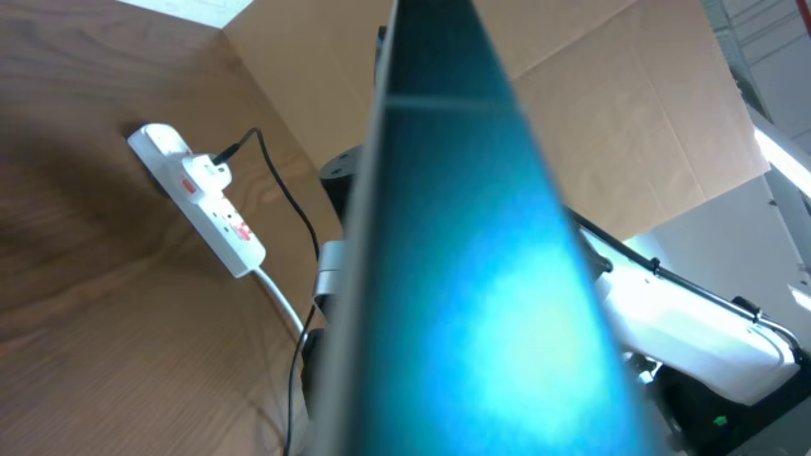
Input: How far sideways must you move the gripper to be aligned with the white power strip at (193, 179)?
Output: 24.3cm left
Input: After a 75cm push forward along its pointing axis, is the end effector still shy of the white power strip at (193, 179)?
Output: No
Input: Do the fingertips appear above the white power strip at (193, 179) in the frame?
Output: No
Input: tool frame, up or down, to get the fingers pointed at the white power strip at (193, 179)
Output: Down
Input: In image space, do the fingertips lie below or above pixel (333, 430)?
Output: Above
